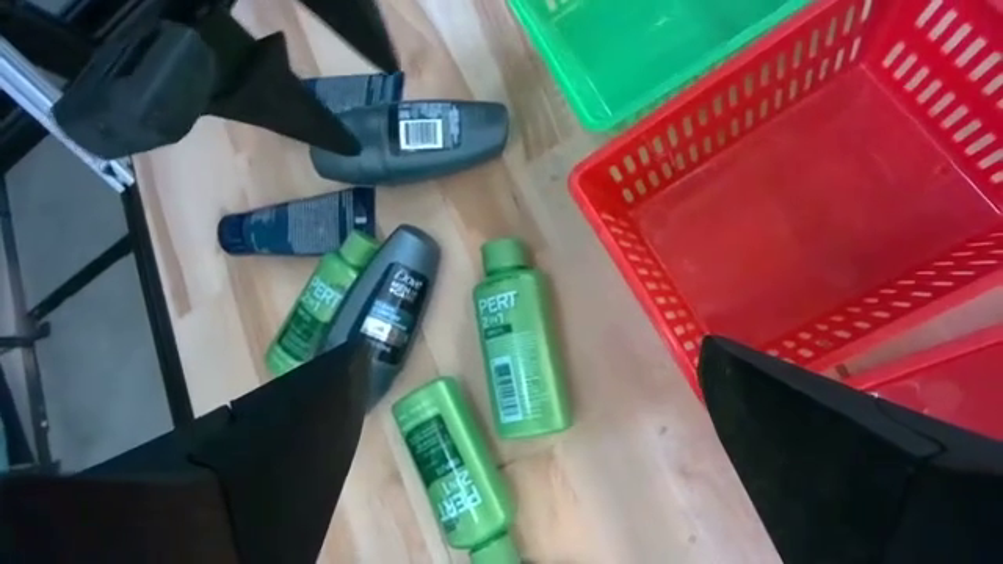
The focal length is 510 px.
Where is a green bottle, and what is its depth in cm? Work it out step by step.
Pixel: (461, 477)
Edges: (427, 493), (493, 464)
Size in the image = sqrt((493 - 427)^2 + (493 - 464)^2) = 72 px
True size ≈ 3.6 cm
Distance = focal length * true size / size in the image = 510 * 3.6 / 72 = 25.5 cm
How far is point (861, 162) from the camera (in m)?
0.223
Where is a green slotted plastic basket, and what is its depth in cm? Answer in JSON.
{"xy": [629, 49], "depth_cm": 26.8}
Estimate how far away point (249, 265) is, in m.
0.349
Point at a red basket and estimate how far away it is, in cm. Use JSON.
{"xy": [792, 202], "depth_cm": 23.1}
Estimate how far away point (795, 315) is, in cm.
22.5
